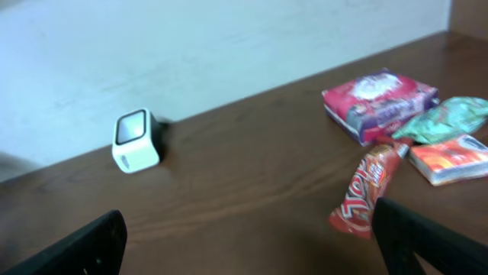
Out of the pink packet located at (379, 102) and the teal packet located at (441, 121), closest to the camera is the teal packet.
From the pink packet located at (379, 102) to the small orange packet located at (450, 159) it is 12.1 centimeters.
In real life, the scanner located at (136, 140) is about 13.4 centimeters long.
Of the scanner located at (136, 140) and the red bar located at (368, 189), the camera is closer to the red bar.
